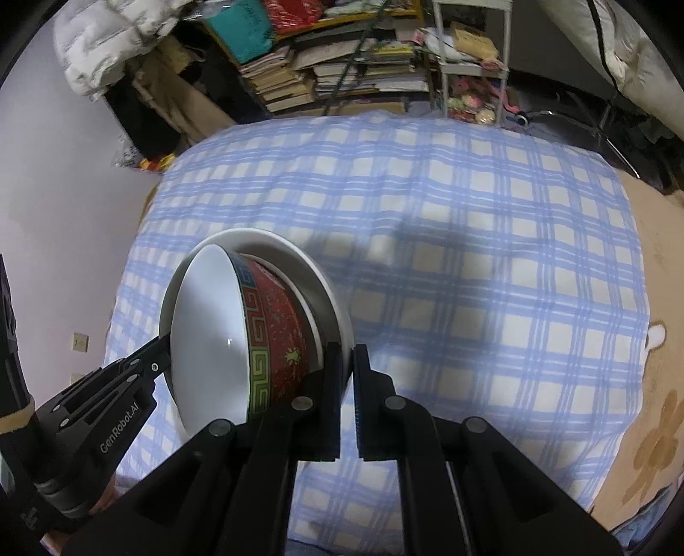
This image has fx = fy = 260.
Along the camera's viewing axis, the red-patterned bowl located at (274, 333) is 102 mm out.
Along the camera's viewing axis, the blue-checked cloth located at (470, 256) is 238 mm out.
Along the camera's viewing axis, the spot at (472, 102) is 642 mm out.
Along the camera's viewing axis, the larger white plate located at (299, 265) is 133 mm out.
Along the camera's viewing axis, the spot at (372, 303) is 255 mm out.
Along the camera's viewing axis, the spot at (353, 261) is 273 mm out.
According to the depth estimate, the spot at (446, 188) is 264 mm from the camera.
